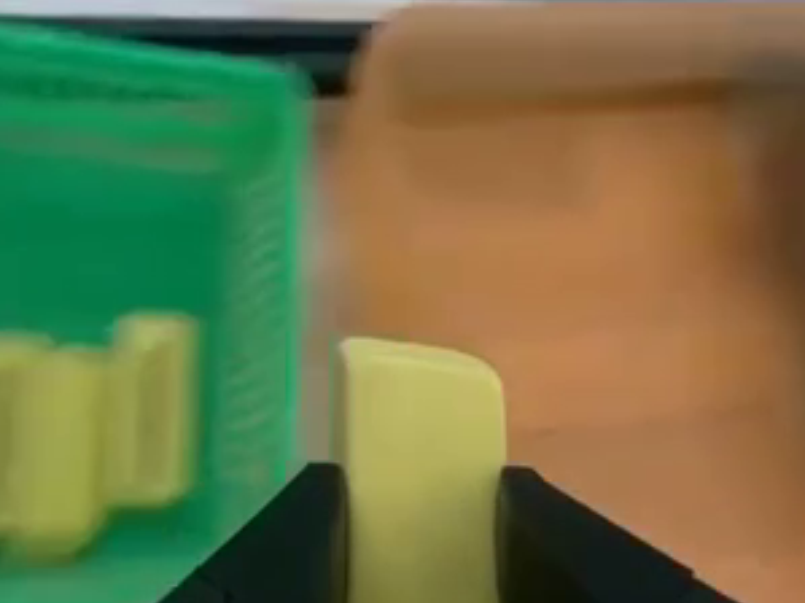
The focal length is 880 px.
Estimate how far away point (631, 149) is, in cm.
35.0
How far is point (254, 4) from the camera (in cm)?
31.0
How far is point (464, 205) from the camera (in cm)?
32.6
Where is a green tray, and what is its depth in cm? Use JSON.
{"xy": [79, 165], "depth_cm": 28.4}
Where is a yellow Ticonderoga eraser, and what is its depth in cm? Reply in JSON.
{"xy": [152, 378], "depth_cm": 26.9}
